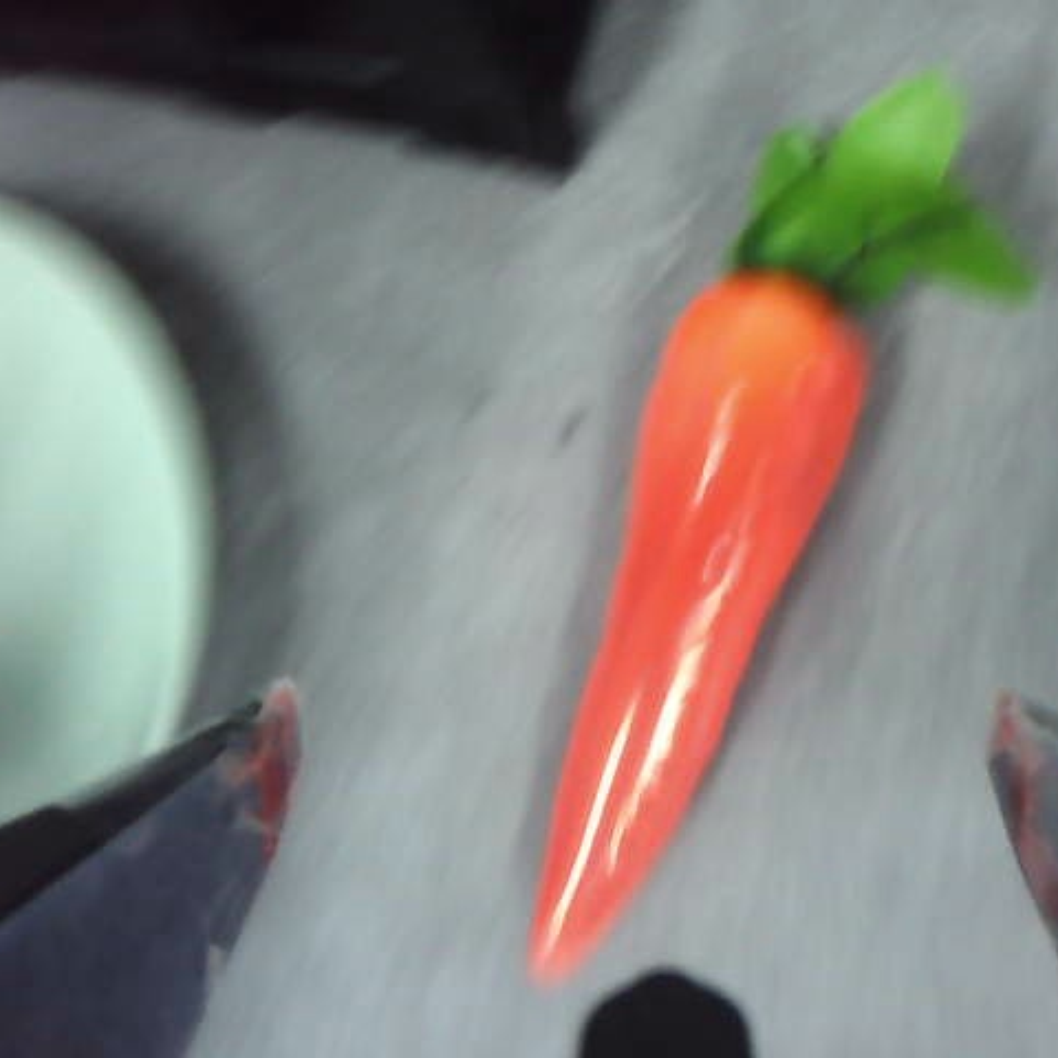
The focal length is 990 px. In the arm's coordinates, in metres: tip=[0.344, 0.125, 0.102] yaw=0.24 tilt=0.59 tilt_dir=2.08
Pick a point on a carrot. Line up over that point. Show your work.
Carrot: at (713, 576)
Spot straight below the gripper: (705, 720)
Gap right in the picture: about 0.003 m
Gap up in the picture: about 0.028 m
Picture right, in the arm's axes = (cos(yaw), sin(yaw)) = (cos(0.24), sin(0.24)) = (0.971, 0.238)
Picture up, in the arm's axes = (-sin(yaw), cos(yaw)) = (-0.238, 0.971)
Move = gap right * picture right + gap up * picture up = 0.003 * (0.971, 0.238) + 0.028 * (-0.238, 0.971) = (-0.004, 0.028) m
Target = tip + move = (0.344, 0.125) + (-0.004, 0.028) = (0.340, 0.153) m
Length of the move = sqrt((-0.004)^2 + 0.028^2) = 0.028 m
Lined up before moving (within 0.02 m)? 0.028 >= 0.02, so no
